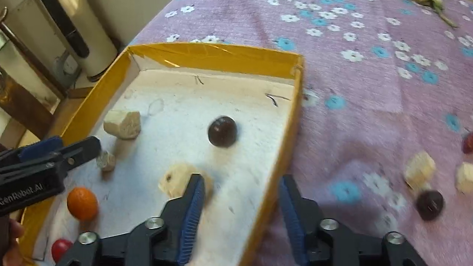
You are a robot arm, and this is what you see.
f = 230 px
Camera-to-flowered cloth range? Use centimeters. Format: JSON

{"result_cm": 20.4}

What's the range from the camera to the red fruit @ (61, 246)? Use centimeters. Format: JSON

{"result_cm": 14.3}

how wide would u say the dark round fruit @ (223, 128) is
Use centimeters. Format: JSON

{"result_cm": 2.5}

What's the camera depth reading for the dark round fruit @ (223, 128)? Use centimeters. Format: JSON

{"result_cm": 19.2}

